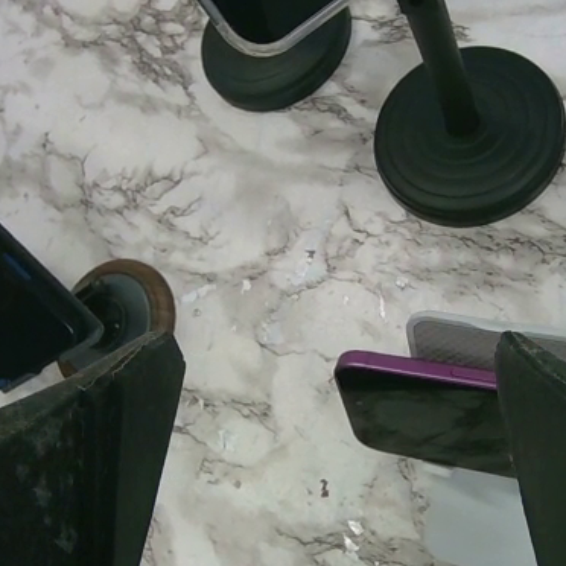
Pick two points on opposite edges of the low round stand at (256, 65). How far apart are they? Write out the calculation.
True span ≈ 10.2 cm
Endpoints: (203, 71), (343, 57)
Span in the image = √((343 - 203)² + (71 - 57)²) = 141 px
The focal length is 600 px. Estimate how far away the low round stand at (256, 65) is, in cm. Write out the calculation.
Depth = focal length · true span / span in the image = 600 · 10.2 / 141 = 43.4 cm
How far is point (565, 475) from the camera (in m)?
0.099
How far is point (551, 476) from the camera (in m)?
0.106
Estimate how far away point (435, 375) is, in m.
0.212
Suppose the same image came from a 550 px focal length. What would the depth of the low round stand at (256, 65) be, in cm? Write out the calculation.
Depth = focal length · true span / span in the image = 550 · 10.2 / 141 = 39.8 cm
